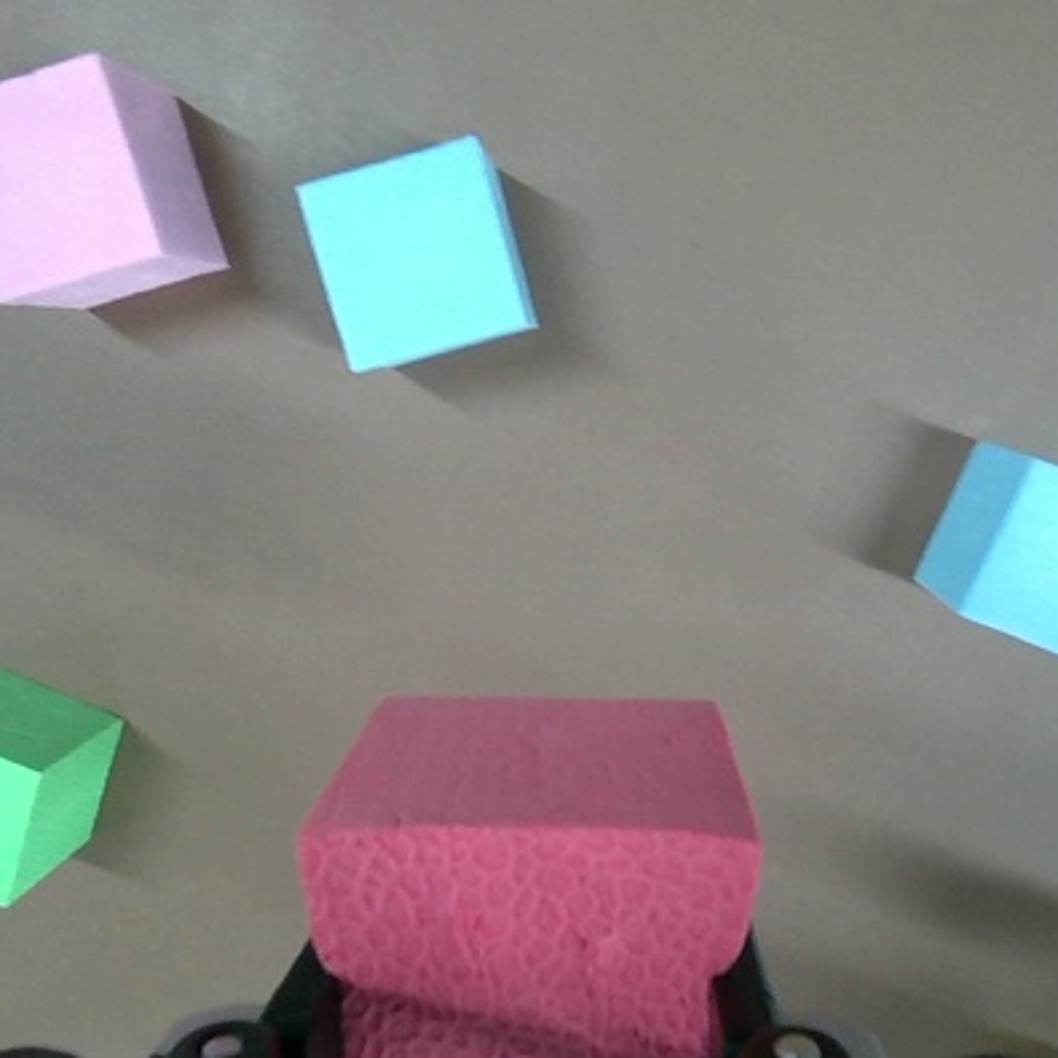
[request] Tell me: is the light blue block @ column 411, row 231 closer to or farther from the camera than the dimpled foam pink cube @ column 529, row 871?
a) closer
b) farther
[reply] b)
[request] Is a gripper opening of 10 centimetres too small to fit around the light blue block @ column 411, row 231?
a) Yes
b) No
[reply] b)
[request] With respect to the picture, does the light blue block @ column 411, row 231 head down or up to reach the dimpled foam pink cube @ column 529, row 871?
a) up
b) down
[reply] b)
